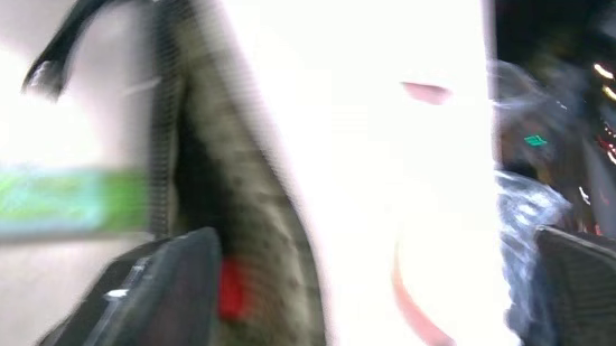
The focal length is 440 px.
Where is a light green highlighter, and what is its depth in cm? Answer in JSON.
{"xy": [19, 200], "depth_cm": 17.8}
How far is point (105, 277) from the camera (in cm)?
7.0
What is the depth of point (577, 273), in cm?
8.4
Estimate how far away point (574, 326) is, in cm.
8.6
